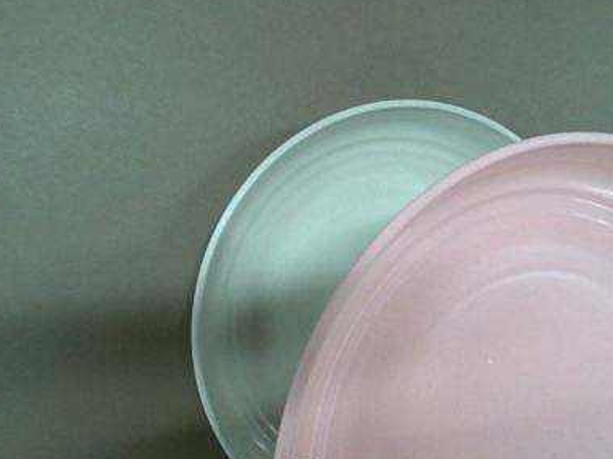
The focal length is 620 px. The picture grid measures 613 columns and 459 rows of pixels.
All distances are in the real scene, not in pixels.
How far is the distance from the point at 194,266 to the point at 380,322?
0.137m

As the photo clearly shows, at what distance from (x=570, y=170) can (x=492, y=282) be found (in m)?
0.036

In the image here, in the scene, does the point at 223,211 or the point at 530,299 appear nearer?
the point at 530,299

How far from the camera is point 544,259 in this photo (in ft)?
0.554

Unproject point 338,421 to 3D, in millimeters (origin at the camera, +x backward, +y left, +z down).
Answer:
(-151, -8, 48)

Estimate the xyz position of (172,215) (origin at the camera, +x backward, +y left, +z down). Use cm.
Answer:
(-26.8, 5.7, -0.6)

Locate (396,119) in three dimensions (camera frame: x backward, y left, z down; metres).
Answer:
(-0.273, -0.039, -0.048)

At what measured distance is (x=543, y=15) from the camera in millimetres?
316

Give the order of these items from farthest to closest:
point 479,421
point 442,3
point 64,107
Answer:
point 442,3 > point 64,107 > point 479,421

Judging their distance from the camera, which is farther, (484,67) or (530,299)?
(484,67)

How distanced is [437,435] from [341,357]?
0.041 meters

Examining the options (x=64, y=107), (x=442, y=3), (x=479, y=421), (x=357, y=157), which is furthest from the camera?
(x=442, y=3)

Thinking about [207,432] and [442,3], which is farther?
[442,3]

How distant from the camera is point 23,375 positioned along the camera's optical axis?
0.252m

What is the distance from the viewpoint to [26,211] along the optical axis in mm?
252

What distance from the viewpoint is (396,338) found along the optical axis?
15.5 cm

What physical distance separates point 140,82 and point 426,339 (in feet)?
0.558

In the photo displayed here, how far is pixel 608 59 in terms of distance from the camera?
32.7cm

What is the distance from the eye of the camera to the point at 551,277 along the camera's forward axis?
0.171m

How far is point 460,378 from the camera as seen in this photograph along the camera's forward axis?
0.539ft

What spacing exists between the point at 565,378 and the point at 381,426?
0.058 metres

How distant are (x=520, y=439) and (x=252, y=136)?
0.168m

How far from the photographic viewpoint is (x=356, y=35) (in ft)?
0.948
